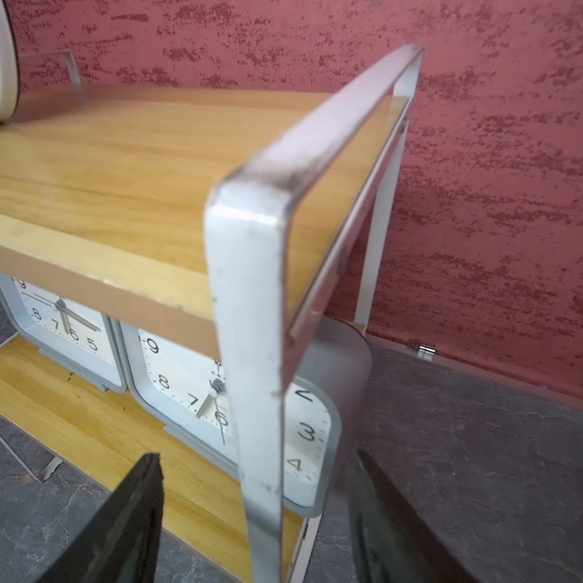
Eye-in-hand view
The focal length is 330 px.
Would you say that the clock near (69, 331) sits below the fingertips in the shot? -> no
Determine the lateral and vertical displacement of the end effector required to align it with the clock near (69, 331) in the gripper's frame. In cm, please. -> left: 14.7, down: 6.1
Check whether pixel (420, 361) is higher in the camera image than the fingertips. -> yes
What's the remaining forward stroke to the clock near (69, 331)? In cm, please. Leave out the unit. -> 15.7
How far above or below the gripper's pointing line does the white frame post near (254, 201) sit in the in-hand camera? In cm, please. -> up: 7.8
